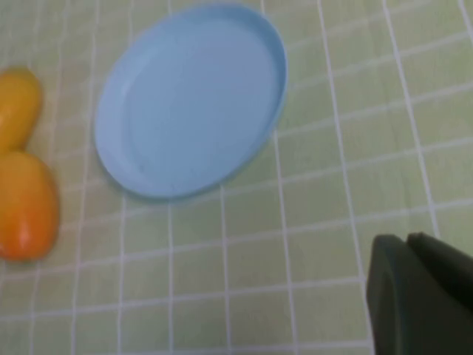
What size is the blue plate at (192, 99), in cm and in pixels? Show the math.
True span ≈ 19.5 cm
Opposite edges: (114, 179), (270, 22)
Span in pixels = √((270 − 114)² + (179 − 22)²) = 221 px
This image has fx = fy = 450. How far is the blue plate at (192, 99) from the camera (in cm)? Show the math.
Distance = focal length × true span / span in pixels = 450 × 19.5 / 221 = 39.7 cm
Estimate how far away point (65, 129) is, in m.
0.48
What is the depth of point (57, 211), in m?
0.43
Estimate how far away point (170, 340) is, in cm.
34.7
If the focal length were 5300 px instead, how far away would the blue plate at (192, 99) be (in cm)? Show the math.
Distance = focal length × true span / span in pixels = 5300 × 19.5 / 221 = 467.6 cm
